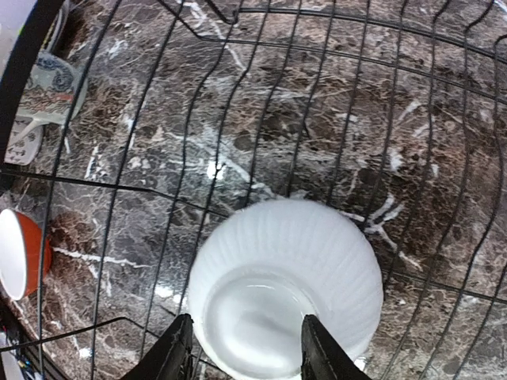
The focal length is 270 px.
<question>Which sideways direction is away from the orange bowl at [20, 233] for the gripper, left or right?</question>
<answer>right</answer>
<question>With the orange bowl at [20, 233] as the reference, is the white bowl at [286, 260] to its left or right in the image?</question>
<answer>right</answer>
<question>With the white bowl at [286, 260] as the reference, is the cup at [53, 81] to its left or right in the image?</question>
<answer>left</answer>
